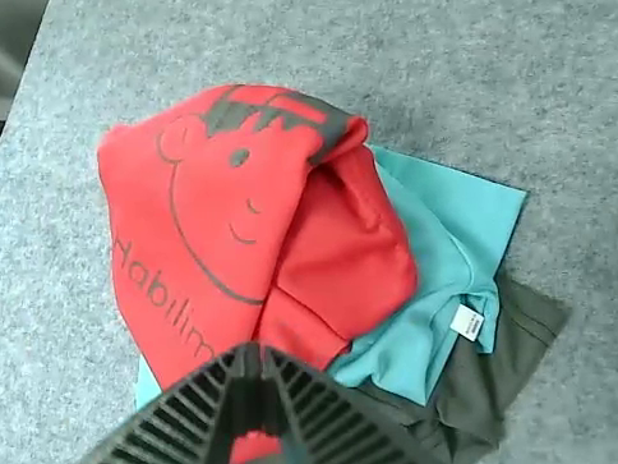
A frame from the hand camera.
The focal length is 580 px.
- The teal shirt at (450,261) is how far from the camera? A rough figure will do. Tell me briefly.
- 0.27 metres from the camera.
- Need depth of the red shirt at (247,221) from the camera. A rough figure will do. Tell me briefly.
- 0.24 metres from the camera.
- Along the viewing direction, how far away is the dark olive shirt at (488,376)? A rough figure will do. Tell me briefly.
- Roughly 0.28 metres.
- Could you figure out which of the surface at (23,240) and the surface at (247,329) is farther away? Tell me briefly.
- Farther: the surface at (23,240)
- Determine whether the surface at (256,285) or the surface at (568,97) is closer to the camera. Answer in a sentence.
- The closer one is the surface at (256,285).
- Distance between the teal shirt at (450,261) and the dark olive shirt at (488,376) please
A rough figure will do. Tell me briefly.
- About 0.06 metres, straight-line.
